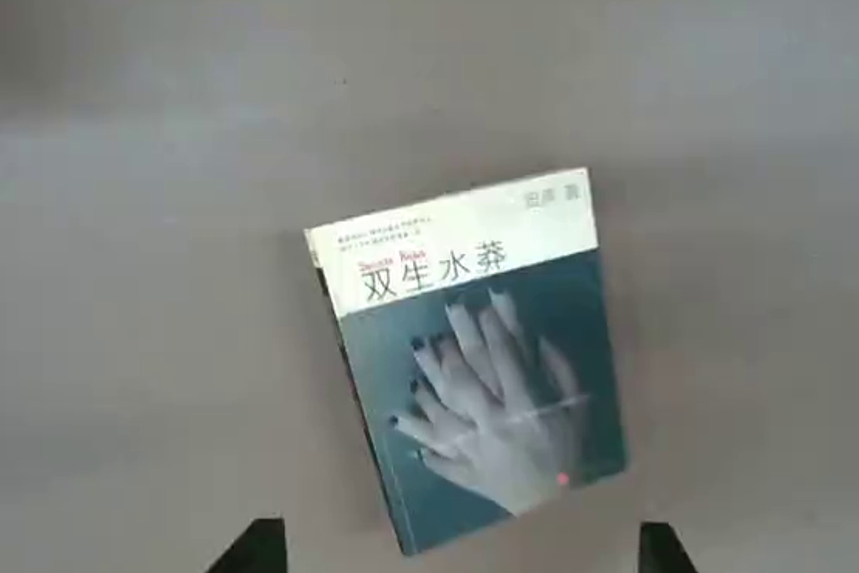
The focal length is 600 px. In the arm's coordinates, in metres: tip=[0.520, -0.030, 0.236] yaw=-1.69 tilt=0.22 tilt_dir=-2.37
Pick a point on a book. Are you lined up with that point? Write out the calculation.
Book: at (466, 295)
Going straight down, the gripper lands at: (430, 331)
Error right in the picture: about 0.022 m
Error up in the picture: about 0.021 m
Picture right, in the arm's axes = (cos(yaw), sin(yaw)) = (cos(-1.69), sin(-1.69)) = (-0.119, -0.993)
Picture up, in the arm's axes = (-sin(yaw), cos(yaw)) = (0.993, -0.119)
Move = error right * picture right + error up * picture up = 0.022 * (-0.119, -0.993) + 0.021 * (0.993, -0.119) = (0.018, -0.024) m
Target = tip + move = (0.520, -0.030) + (0.018, -0.024) = (0.538, -0.054) m
Length of the move = sqrt(0.018^2 + (-0.024)^2) = 0.030 m
Lined up (within 0.02 m)? 0.030 >= 0.02, so no
